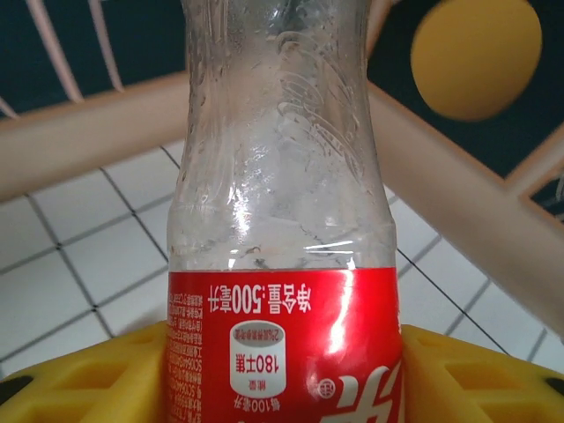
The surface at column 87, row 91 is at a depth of 44 centimeters.
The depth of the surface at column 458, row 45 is 51 centimeters.
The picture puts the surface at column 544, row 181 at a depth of 50 centimeters.
